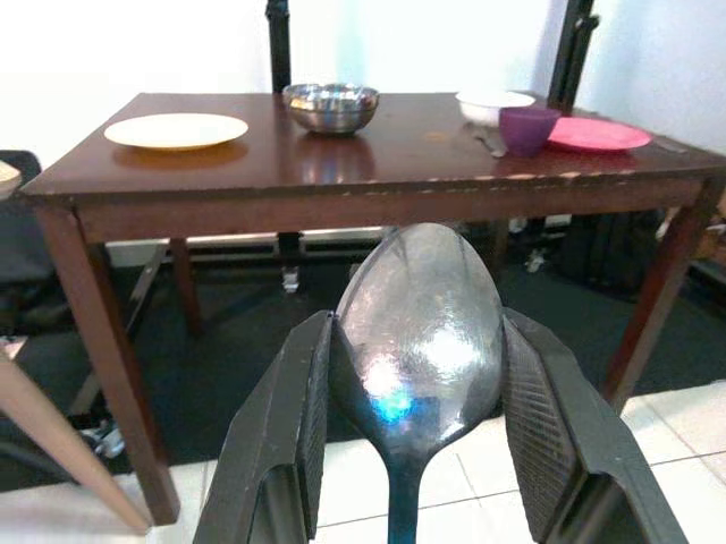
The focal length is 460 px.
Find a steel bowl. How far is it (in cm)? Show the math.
Location: (336, 108)
Edge pixels: (288, 108), (374, 108)
Size in the image = 374 - 288 = 86 px
Actual size ≈ 14.3 cm
Distance = focal length * actual size / size in the image = 460 * 14.3 / 86 = 76.5 cm
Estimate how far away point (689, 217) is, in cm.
74.2
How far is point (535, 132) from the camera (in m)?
0.692
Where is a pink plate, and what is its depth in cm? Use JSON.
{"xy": [575, 133], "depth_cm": 82.8}
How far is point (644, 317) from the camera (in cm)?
84.3
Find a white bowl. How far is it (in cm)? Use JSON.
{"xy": [480, 107], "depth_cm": 86.0}
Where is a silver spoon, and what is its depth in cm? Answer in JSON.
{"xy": [416, 342], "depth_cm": 9.4}
